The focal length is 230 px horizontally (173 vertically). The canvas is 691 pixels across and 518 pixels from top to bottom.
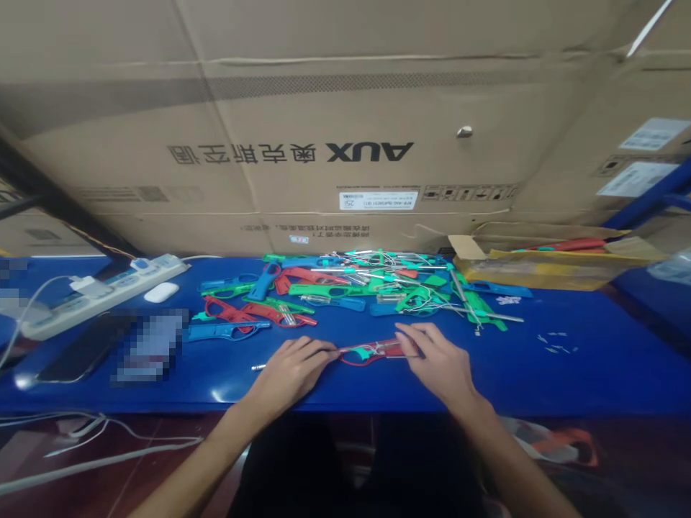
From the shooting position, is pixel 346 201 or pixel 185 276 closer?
pixel 346 201

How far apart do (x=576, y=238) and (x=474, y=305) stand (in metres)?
0.307

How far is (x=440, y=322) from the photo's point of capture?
17.29 inches

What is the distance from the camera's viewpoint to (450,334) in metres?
0.426

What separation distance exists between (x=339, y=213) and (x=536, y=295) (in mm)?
475

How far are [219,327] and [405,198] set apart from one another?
47.2 centimetres

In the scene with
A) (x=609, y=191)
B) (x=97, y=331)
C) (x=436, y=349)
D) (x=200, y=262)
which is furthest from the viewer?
(x=200, y=262)

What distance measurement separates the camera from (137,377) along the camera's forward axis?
0.333m

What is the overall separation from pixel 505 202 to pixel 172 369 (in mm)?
787

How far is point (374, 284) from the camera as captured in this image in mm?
499

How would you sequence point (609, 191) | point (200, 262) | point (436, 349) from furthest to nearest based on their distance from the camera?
point (200, 262) → point (609, 191) → point (436, 349)

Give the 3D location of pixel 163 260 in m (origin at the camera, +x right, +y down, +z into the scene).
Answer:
(-0.430, 0.003, 0.537)

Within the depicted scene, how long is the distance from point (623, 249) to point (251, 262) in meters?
0.818

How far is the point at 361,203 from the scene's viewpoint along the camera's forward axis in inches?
17.52

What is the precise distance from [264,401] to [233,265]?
39.5cm

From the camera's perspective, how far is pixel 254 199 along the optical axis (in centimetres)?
44.6

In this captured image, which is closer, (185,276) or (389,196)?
(389,196)

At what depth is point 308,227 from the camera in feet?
1.675

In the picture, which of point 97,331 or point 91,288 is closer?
point 97,331

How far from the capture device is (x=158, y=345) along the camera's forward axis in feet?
1.351

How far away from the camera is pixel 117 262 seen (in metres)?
0.565

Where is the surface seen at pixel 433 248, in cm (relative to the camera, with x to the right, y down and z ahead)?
(21.6, -3.3, 57.1)

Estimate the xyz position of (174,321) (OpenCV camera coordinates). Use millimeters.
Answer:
(-322, 155, 429)
